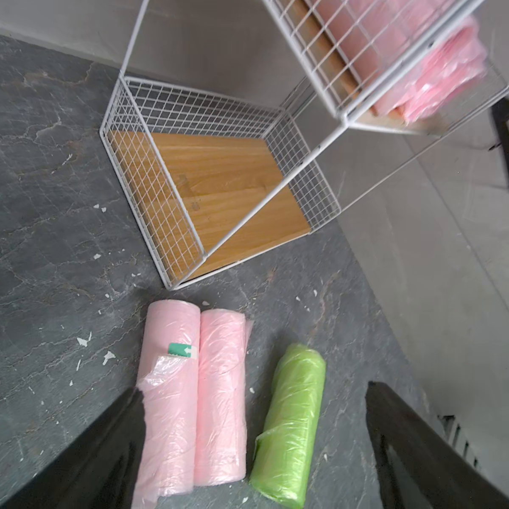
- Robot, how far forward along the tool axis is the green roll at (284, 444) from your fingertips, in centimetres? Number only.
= 9.8
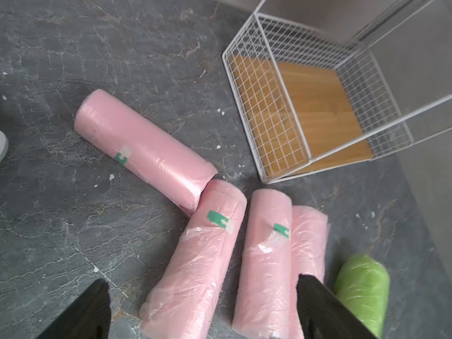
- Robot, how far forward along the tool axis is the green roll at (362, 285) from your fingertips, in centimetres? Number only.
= 13.3
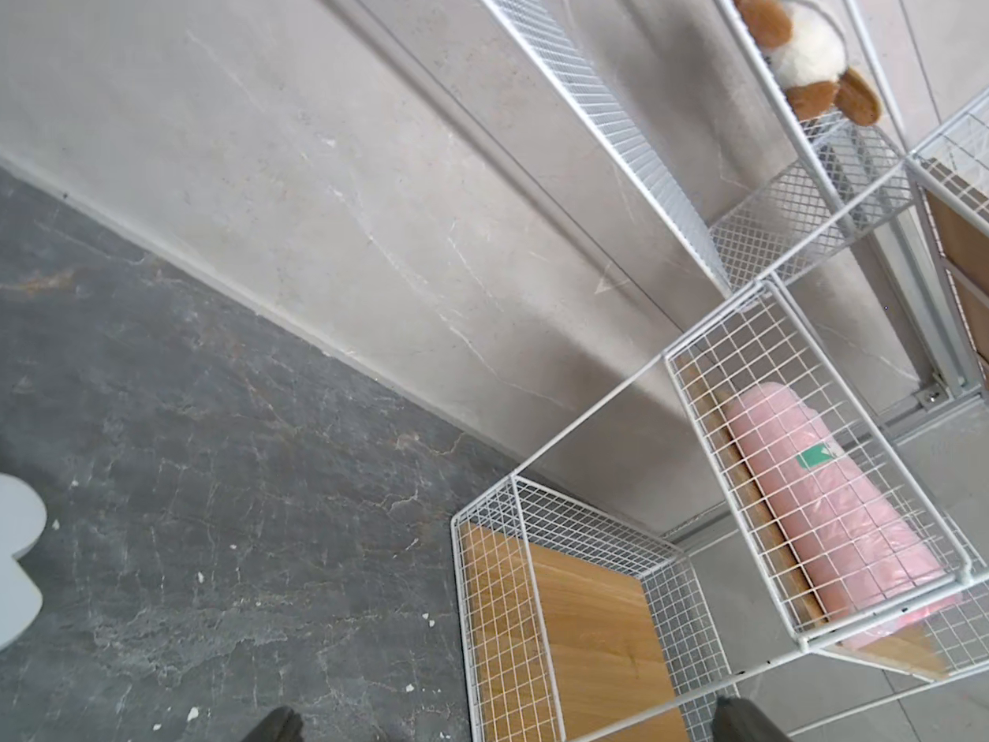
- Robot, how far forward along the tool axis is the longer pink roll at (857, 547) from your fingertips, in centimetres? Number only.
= 14.4
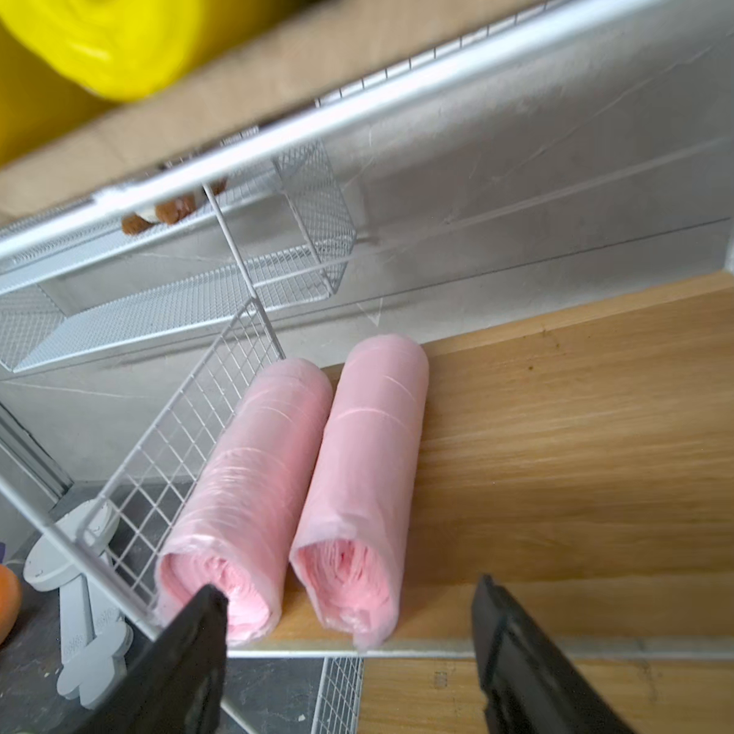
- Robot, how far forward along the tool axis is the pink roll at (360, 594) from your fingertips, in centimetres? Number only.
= 4.0
